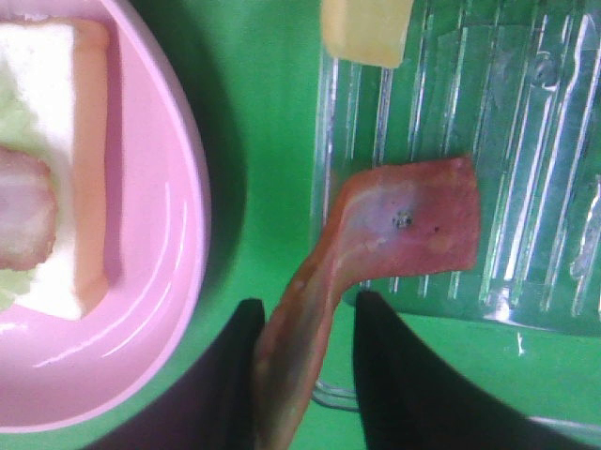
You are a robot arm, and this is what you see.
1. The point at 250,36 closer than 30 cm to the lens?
yes
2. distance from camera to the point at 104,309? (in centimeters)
19.9 cm
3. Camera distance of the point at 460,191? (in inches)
6.4 in
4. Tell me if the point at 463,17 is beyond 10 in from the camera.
no
